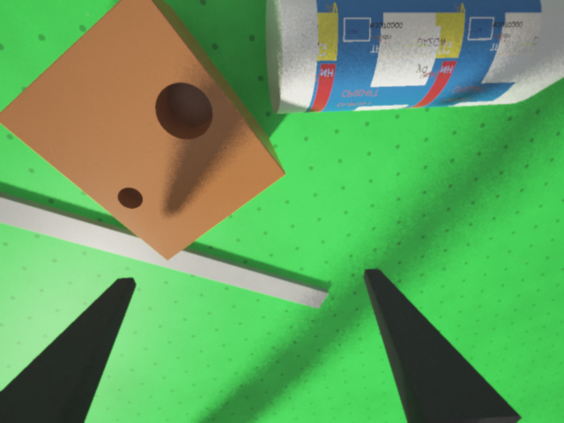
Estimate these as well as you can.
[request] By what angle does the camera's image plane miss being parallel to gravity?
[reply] approx. 61°
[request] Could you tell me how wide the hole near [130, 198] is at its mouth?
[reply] approx. 0.01 m
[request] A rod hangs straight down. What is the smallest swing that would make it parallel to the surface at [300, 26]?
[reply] approx. 76°
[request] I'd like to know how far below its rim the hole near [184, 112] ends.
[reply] approx. 0.03 m
